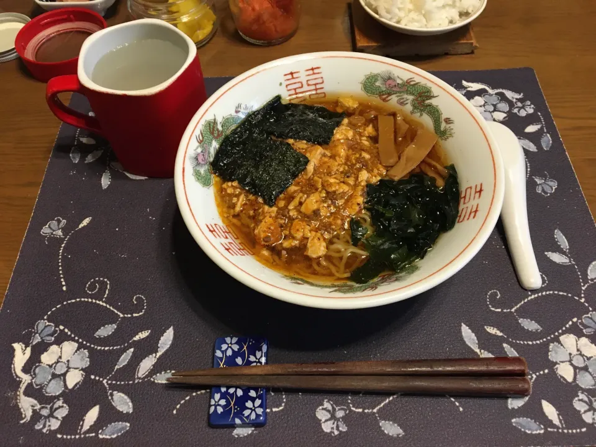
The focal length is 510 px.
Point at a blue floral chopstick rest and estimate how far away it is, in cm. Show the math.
Position in the image: (234, 397)
Edges: (236, 426), (241, 337)
Size in pixels = sqrt((241 - 236)**2 + (426 - 337)**2) = 89 px
Actual size ~ 5.3 cm
Depth = focal length * actual size / size in pixels = 510 * 5.3 / 89 = 30.4 cm
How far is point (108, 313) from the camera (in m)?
0.338
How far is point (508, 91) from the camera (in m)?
0.442
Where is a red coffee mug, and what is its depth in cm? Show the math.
Position in the image: (135, 109)
Edges: (90, 36), (172, 175)
Size in pixels = sqrt((172 - 90)**2 + (175 - 36)**2) = 161 px
Actual size ~ 11.2 cm
Depth = focal length * actual size / size in pixels = 510 * 11.2 / 161 = 35.5 cm
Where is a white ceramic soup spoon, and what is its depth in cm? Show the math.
Position in the image: (516, 207)
Edges: (501, 124), (529, 289)
Size in pixels = sqrt((529 - 501)**2 + (289 - 124)**2) = 167 px
Actual size ~ 11.6 cm
Depth = focal length * actual size / size in pixels = 510 * 11.6 / 167 = 35.4 cm
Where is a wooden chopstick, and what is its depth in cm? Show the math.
Position in the image: (376, 384)
Edges: (167, 379), (530, 387)
Size in pixels = sqrt((530 - 167)**2 + (387 - 379)**2) = 363 px
Actual size ~ 20.9 cm
Depth = focal length * actual size / size in pixels = 510 * 20.9 / 363 = 29.4 cm
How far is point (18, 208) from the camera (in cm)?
39.1
